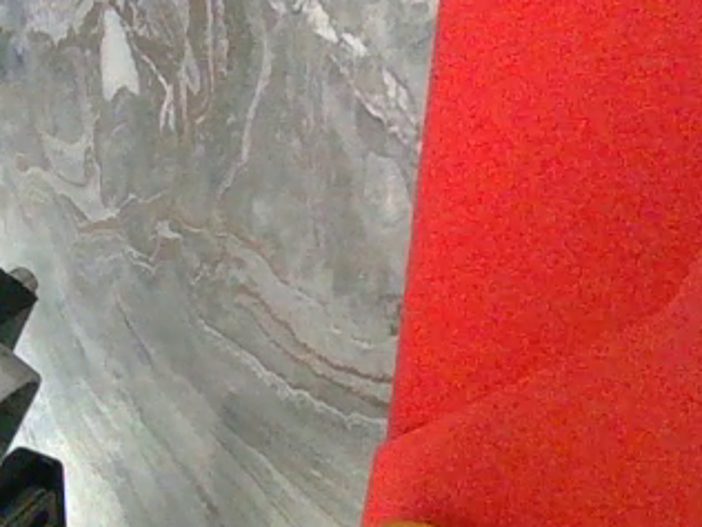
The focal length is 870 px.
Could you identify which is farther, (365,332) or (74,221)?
(74,221)

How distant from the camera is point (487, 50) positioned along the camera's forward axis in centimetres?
7.6

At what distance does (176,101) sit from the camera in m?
0.147

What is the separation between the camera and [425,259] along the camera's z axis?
8.8 centimetres

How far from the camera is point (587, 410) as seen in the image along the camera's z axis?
7.4 cm

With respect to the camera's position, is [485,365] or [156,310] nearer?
[485,365]

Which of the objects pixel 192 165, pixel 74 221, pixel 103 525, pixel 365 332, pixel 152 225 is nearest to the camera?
pixel 365 332

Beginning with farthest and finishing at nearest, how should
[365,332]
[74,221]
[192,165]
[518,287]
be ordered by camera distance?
[74,221] → [192,165] → [365,332] → [518,287]

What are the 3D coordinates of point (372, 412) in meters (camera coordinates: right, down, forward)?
(0.003, 0.018, 0.109)

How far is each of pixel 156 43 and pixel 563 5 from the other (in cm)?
9.8

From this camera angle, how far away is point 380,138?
0.322 feet

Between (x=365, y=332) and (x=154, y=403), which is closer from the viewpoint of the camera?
(x=365, y=332)

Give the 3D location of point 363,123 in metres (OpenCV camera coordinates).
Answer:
(0.001, -0.016, 0.101)

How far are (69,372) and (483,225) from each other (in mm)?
185

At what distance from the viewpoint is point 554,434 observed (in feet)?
0.252

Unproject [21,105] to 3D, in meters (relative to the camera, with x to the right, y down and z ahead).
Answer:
(-0.092, -0.044, 0.241)

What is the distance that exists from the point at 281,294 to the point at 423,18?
1.97 inches

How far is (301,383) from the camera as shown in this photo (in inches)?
4.88

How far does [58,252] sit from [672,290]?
192 millimetres

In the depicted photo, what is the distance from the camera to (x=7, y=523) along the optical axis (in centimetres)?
17.0

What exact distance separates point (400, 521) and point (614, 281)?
41mm

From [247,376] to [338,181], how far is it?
4.6 cm

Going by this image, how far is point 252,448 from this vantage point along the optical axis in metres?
0.142
